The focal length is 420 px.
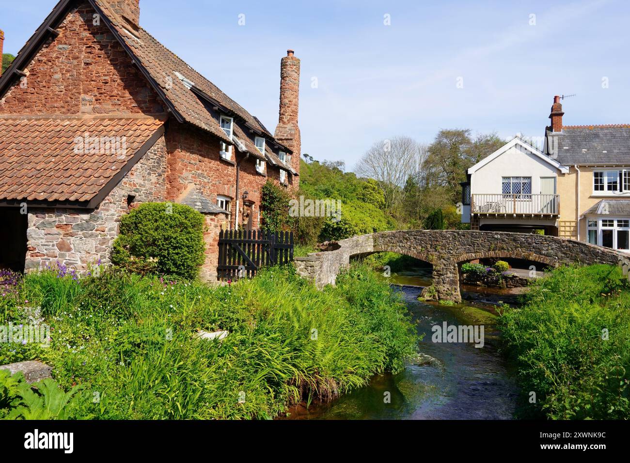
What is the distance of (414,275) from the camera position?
27750 millimetres

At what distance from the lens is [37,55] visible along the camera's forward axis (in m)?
12.4

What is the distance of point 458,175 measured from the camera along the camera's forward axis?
38.7 metres

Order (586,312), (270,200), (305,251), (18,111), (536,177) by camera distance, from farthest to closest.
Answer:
(536,177) > (270,200) > (305,251) > (18,111) > (586,312)

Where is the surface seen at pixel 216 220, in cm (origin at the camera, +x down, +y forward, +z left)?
(-33, 1211, 284)

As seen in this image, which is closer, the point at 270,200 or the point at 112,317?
the point at 112,317

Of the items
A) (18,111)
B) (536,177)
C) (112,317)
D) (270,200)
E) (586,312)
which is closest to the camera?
(112,317)

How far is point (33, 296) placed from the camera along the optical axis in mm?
6645

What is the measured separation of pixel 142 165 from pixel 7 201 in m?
3.09

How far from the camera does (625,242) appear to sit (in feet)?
78.5

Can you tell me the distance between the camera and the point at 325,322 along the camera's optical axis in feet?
29.8

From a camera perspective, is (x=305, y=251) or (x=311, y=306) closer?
(x=311, y=306)

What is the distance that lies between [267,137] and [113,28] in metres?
9.92

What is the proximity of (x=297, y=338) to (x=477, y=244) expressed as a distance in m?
13.3

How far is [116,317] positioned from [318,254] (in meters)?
7.19

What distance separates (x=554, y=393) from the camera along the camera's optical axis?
7230 millimetres

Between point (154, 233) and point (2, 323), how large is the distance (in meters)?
4.44

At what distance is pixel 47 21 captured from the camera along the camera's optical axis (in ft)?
39.3

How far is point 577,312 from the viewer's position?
954 centimetres

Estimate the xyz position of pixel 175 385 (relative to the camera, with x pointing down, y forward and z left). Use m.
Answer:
(1.97, 5.34, 1.78)

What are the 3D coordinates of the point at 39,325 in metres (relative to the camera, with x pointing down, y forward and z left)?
(1.28, 5.69, 3.75)

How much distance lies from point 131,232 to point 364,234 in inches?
486

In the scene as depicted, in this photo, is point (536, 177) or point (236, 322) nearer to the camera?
point (236, 322)
